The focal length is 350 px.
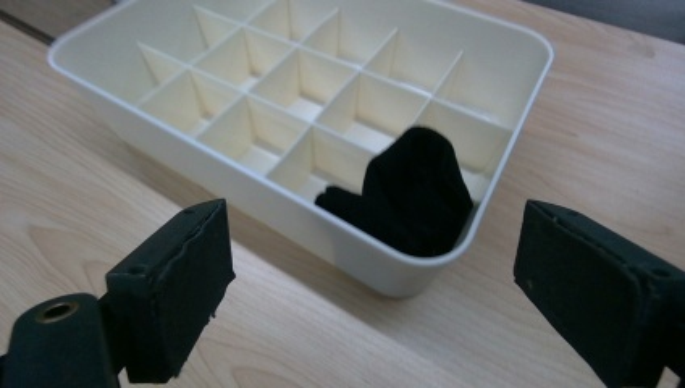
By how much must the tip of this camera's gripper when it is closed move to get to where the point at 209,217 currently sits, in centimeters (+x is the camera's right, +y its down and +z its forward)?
(-4.0, -0.1, -2.9)

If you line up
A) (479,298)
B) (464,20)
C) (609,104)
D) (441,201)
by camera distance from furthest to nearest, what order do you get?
1. (609,104)
2. (464,20)
3. (479,298)
4. (441,201)

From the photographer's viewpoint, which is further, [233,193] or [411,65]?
[411,65]

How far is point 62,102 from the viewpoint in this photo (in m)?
0.32

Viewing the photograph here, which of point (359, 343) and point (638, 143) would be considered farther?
point (638, 143)

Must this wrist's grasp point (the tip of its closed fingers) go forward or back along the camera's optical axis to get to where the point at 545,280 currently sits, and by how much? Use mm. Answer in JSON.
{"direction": "back", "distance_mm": 31}

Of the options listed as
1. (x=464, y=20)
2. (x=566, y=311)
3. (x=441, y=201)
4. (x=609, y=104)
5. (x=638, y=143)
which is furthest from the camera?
(x=609, y=104)

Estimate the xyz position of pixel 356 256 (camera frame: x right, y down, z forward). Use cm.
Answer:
(0.7, 3.2, 18.1)

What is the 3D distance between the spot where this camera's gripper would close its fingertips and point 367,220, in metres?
0.07

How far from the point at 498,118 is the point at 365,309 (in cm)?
19.3

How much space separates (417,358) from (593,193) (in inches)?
7.12

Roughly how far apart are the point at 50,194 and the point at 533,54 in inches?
14.49

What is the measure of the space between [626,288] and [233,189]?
0.19 metres

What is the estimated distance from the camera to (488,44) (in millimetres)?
262

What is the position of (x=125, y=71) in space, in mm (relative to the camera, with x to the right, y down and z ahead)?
(-174, -98, 281)

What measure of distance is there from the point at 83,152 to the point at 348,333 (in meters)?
0.26

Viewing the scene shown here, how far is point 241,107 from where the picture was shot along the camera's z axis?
0.823 feet

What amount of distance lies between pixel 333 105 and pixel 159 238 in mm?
195

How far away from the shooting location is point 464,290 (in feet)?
0.72

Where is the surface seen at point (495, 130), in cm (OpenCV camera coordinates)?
(10.3, -4.3, 23.5)

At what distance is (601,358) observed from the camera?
0.07m

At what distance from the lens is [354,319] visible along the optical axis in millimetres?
213

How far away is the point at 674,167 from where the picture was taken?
0.886 feet

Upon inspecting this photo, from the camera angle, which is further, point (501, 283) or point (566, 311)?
point (501, 283)

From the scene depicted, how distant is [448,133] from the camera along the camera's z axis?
26.0 centimetres

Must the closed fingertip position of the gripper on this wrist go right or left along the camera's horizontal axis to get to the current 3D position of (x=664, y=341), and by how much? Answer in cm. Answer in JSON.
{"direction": "right", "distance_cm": 4.5}

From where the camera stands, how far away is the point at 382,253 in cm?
15.6
